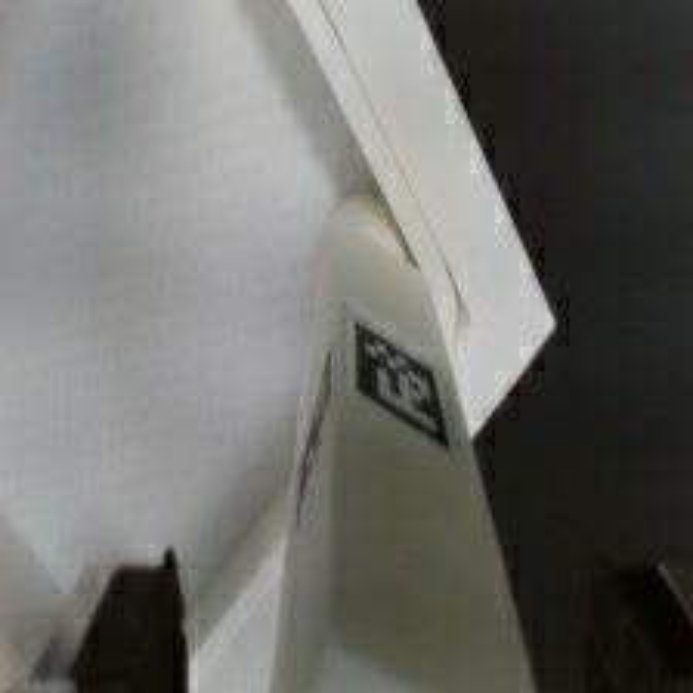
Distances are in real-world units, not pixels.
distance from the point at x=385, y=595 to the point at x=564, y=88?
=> About 0.151 meters.
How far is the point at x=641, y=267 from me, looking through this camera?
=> About 0.191 meters.
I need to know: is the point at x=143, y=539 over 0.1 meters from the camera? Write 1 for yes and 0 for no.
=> 1
